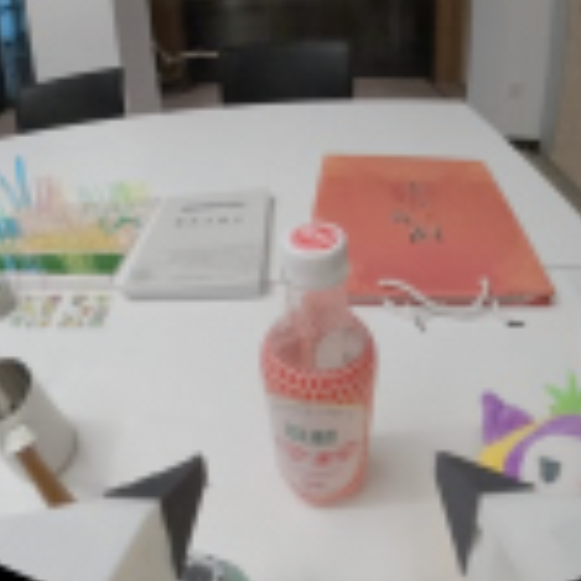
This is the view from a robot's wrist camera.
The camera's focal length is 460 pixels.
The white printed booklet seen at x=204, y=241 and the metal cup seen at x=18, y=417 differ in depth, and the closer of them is the metal cup.
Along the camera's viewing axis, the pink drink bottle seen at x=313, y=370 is 0.222 m out.
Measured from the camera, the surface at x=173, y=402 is 0.406 m away.
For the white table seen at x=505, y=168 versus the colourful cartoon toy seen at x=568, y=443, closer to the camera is the colourful cartoon toy.
